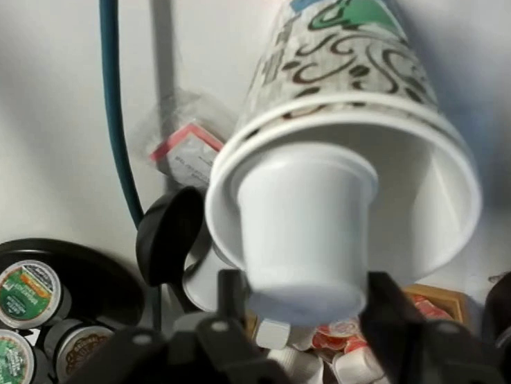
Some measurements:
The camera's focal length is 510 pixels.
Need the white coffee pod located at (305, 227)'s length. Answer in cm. I'd guess 5.8 cm.
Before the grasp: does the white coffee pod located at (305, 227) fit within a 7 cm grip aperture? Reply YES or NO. YES.
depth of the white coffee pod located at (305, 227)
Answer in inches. It's roughly 5.9 in from the lens.
